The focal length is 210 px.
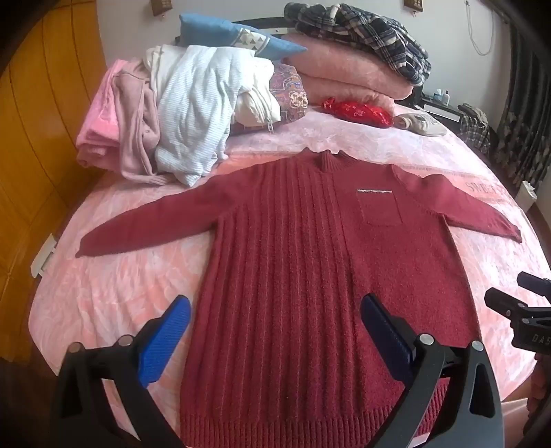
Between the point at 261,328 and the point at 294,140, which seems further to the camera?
the point at 294,140

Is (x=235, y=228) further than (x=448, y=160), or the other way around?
(x=448, y=160)

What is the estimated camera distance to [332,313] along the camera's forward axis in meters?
0.273

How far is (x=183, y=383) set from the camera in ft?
0.694

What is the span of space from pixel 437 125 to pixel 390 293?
868mm

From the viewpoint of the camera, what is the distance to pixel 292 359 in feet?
0.782

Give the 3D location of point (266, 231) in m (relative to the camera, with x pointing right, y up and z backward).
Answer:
(-0.013, 0.007, -0.368)

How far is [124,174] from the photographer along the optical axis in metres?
0.470

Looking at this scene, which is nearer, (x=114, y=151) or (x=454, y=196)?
(x=454, y=196)

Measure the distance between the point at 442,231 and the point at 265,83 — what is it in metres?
0.578

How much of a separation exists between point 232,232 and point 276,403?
280mm

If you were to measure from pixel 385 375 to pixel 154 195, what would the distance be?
614 millimetres

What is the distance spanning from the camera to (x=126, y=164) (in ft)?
1.489

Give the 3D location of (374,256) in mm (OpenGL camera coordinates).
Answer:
(167, -36, -325)

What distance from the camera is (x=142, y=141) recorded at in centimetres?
43.3

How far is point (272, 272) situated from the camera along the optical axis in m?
0.321

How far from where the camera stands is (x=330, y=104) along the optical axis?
0.755 meters

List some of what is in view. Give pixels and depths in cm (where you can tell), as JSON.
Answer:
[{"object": "blue pillow", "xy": [224, 34]}, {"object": "sweater", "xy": [310, 276], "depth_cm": 30.9}, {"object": "plaid garment", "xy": [365, 31]}, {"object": "red pouch", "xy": [357, 111], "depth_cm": 69.7}]
